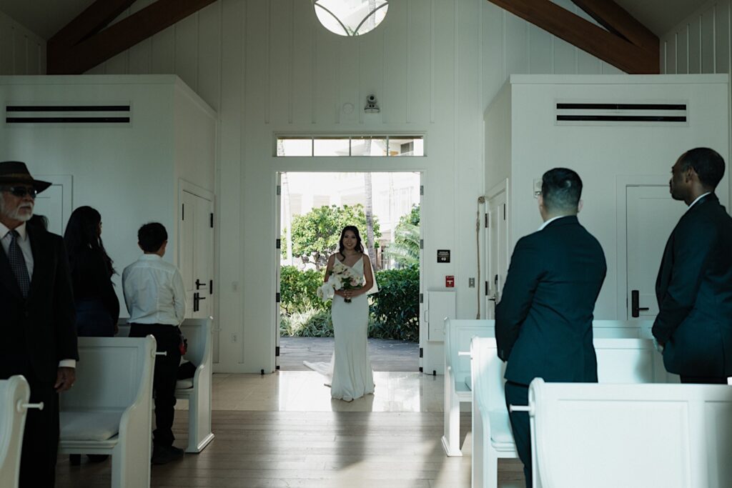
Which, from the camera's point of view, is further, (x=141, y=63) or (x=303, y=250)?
(x=303, y=250)

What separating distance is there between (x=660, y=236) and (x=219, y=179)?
526 centimetres

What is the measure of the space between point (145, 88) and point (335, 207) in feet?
33.0

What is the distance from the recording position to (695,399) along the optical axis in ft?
7.50

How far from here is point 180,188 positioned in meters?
7.16

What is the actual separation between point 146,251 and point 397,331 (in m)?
8.85

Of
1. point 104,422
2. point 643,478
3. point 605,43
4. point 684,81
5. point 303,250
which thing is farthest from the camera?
point 303,250

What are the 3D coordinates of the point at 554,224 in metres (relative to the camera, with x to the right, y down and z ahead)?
(0.77, -0.08, 2.71)

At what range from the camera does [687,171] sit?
3215mm

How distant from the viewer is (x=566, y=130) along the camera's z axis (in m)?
6.70

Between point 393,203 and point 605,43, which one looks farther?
point 393,203

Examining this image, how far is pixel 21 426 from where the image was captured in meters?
2.34

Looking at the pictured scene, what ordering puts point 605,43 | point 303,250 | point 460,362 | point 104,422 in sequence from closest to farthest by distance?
point 104,422
point 460,362
point 605,43
point 303,250

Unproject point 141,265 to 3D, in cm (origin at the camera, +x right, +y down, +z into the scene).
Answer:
(-154, 15, 457)

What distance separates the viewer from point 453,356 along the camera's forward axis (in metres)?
5.10

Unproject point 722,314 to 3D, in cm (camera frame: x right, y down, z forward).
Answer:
(163, 32, 305)

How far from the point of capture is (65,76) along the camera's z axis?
696 centimetres

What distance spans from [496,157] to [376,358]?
4.02 metres

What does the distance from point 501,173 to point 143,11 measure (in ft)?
15.6

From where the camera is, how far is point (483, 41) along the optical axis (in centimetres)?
850

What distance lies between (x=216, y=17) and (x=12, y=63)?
2507 millimetres

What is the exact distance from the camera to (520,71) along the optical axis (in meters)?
8.45

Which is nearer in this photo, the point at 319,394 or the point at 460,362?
the point at 460,362
